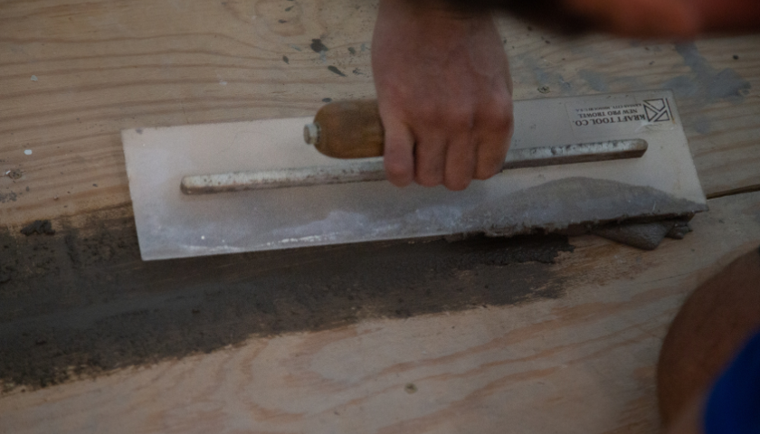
the trowel near x=357, y=194_width (inches): 3.9
the wooden trowel handle near x=346, y=129 width estimate (inches): 1.5
length estimate for the trowel near x=357, y=194 (inches): 16.4
depth reading for the trowel near x=357, y=194 (inches): 28.0
